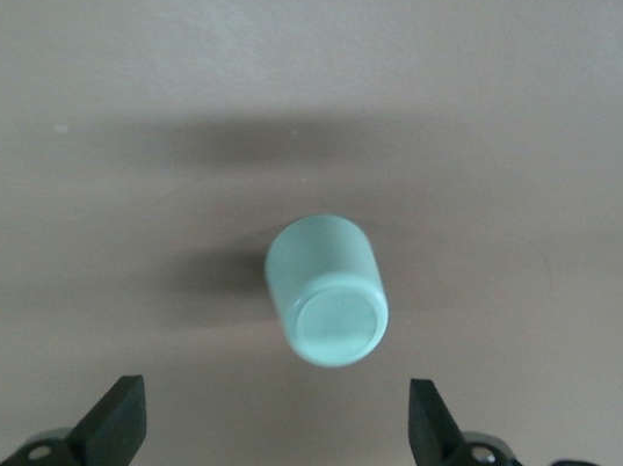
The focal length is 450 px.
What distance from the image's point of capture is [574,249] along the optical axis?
333 mm

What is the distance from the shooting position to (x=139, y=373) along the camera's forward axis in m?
0.327

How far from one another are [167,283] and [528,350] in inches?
11.12

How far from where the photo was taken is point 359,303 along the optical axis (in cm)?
23.7

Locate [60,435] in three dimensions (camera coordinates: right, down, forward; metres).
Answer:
(-0.187, 0.151, 0.334)

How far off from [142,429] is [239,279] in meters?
0.169

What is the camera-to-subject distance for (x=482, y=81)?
287 mm

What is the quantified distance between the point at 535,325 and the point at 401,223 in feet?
0.468

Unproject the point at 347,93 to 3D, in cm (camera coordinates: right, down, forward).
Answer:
(2.3, -8.8, 28.1)

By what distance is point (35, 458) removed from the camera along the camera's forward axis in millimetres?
103

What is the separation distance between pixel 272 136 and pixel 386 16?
10.1 centimetres

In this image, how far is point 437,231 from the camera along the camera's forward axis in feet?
1.040

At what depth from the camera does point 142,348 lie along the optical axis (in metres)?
0.321

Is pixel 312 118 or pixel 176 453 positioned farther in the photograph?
pixel 176 453

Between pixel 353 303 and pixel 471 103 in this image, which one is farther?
pixel 471 103

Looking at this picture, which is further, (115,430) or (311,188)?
(311,188)

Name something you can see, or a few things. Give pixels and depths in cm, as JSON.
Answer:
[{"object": "mint cup", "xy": [325, 290], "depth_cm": 23.4}]

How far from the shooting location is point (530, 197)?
0.316 meters
